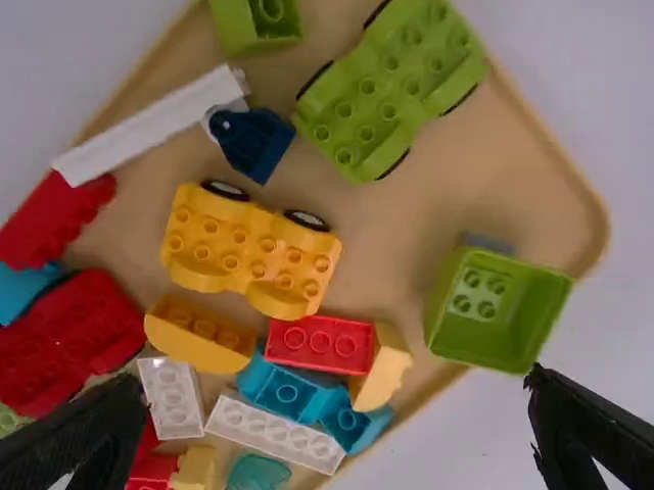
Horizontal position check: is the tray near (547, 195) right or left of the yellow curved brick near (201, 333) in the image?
Right.
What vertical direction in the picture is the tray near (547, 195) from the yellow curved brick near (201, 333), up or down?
Up.
